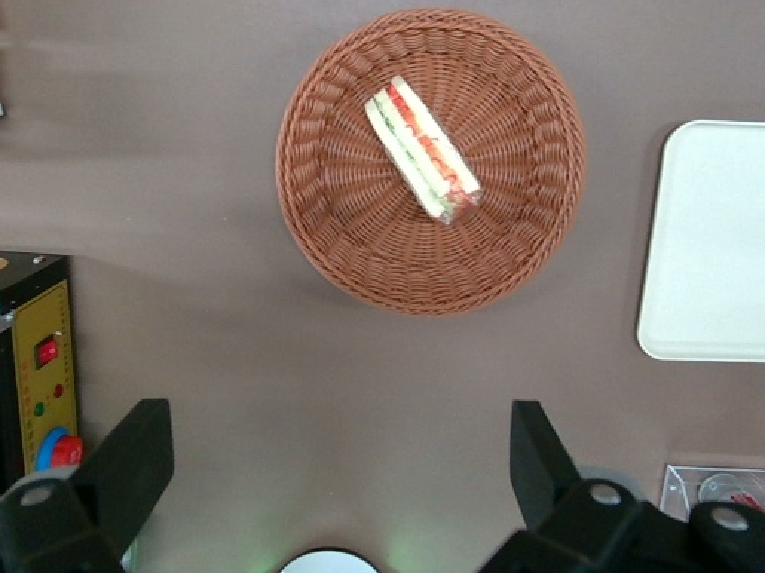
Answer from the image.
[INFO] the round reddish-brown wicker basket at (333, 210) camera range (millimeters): 599
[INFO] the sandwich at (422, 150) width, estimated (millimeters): 52
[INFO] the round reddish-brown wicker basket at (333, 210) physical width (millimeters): 289
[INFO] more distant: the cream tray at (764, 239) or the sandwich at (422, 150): cream tray
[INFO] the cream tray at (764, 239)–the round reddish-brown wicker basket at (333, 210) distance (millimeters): 464
